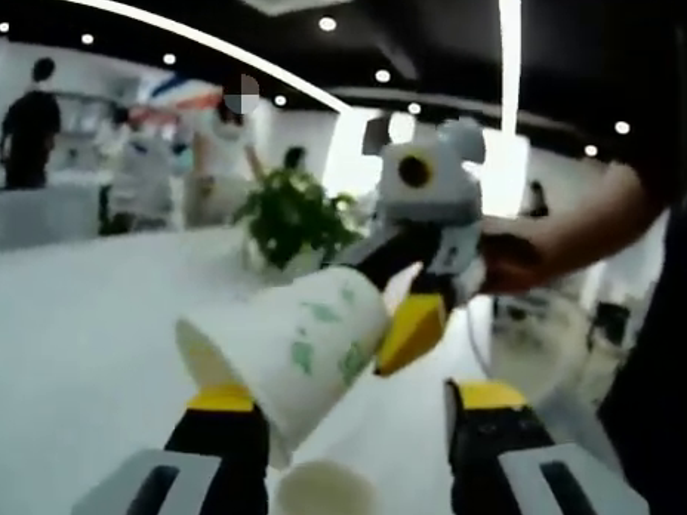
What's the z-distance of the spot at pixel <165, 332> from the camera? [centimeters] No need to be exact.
Maybe 51 cm.
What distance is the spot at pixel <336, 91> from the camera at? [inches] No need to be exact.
That's 193 in.
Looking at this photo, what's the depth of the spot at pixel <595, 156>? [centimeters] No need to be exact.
Depth: 386 cm.
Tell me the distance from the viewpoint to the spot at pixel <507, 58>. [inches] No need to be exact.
Around 87 in.
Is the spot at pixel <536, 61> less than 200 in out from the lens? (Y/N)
Y
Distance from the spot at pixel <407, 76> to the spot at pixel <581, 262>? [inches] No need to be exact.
Roughly 184 in in a straight line.
